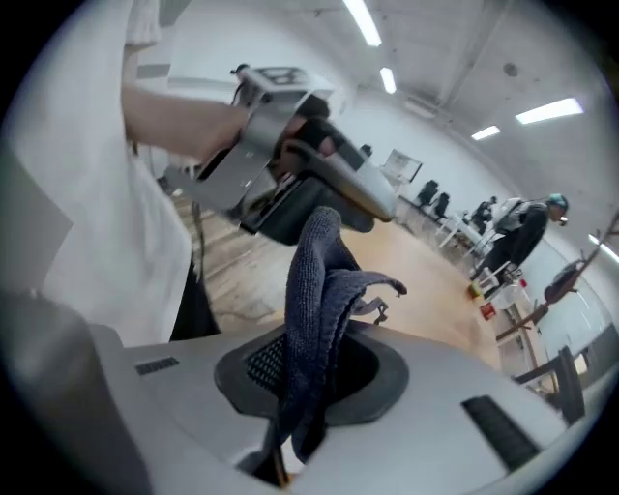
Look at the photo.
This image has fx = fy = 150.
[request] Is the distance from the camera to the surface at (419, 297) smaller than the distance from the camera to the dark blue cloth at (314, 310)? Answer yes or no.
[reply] no
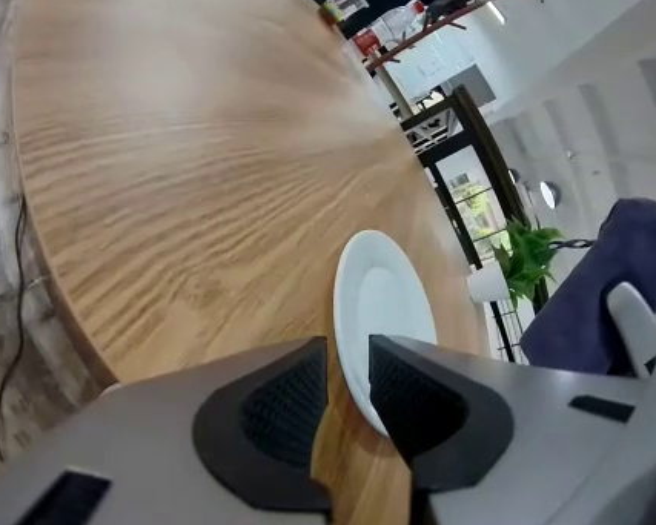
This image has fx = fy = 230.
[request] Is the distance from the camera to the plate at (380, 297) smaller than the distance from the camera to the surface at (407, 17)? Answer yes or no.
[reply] yes
